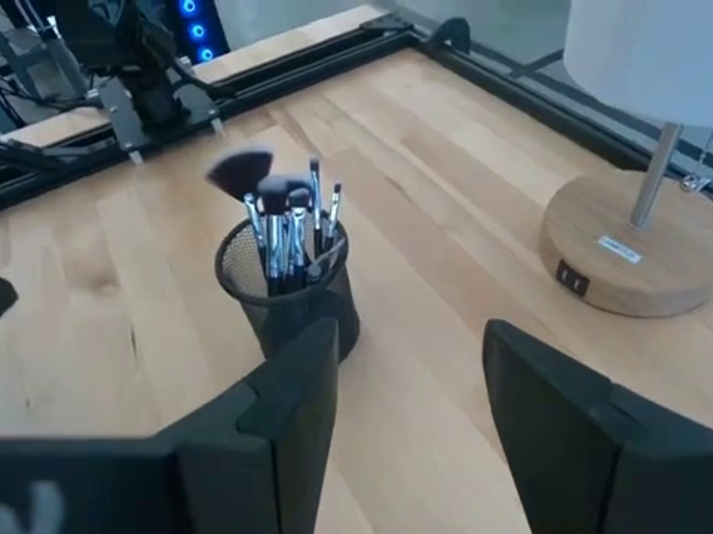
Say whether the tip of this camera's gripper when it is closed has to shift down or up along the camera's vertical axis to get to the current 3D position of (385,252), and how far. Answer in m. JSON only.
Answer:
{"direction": "up", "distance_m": 0.032}

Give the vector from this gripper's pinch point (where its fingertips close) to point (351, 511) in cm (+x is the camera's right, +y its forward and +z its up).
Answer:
(-1.7, 19.3, -13.4)

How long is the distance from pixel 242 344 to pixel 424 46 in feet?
1.748

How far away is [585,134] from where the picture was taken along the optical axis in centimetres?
51.1

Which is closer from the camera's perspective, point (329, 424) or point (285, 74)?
point (329, 424)

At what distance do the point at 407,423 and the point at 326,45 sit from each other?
2.001 ft

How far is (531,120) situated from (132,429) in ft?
1.693

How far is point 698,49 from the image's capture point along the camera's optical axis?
22.2cm

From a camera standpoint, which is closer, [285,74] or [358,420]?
[358,420]

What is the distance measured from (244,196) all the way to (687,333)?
336 millimetres

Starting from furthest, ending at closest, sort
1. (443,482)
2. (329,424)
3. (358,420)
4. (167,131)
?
(167,131) > (358,420) > (443,482) > (329,424)

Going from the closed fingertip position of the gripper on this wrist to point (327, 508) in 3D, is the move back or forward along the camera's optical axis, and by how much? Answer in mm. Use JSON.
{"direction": "forward", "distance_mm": 197}

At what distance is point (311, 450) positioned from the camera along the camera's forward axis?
0.076 meters

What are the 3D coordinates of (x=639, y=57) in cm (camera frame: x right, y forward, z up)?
(14.5, 24.2, 10.7)

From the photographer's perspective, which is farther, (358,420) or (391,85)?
(391,85)

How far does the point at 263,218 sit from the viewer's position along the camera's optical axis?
333 millimetres

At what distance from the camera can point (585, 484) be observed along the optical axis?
66 mm

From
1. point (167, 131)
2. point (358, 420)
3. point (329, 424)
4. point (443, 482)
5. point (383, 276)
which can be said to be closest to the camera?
point (329, 424)

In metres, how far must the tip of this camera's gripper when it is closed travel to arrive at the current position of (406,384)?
0.257

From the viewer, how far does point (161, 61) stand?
0.559 meters

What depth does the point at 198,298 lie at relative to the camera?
444 millimetres

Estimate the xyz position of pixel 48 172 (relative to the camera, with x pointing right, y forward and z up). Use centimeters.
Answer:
(-37.1, 59.2, 11.4)

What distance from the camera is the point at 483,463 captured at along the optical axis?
0.309 metres

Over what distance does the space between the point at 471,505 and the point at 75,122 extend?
723 mm

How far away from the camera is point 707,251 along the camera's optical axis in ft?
1.167

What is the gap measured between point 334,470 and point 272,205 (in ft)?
0.596

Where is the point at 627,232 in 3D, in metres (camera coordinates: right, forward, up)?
(0.217, 0.380, 0.028)
